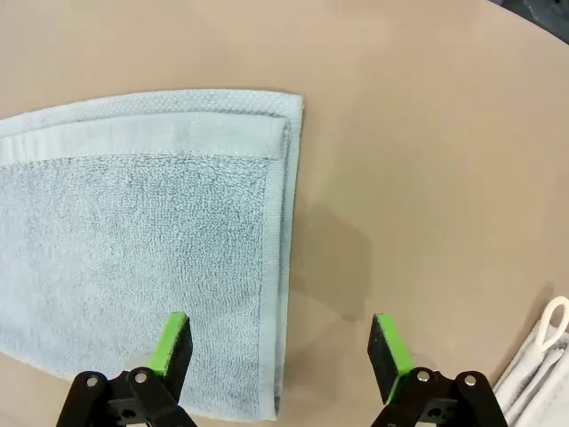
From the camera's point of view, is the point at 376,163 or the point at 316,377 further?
the point at 316,377

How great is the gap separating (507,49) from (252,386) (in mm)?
236

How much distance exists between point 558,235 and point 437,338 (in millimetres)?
96

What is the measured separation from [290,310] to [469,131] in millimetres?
126

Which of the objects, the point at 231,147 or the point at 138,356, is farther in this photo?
the point at 138,356

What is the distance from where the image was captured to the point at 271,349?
6.50 inches

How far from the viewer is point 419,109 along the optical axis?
13.4 cm

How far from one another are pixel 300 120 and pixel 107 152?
10.1cm

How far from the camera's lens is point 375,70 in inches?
5.20

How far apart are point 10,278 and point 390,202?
0.262 meters

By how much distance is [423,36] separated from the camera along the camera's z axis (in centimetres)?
12.6

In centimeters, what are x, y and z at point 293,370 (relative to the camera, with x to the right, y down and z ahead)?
(0.4, 8.4, 16.8)

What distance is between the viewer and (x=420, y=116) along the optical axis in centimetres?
13.5

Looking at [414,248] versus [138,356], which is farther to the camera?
[138,356]

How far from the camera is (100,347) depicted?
0.176 metres

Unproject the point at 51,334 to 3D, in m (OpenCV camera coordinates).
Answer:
(-0.172, 0.083, 0.180)

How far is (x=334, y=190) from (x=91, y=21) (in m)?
0.167

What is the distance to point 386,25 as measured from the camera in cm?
12.7

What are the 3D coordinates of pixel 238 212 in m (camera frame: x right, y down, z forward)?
(-0.022, -0.004, 0.150)

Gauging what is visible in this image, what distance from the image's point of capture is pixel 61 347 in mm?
181

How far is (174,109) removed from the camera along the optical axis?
0.143 meters
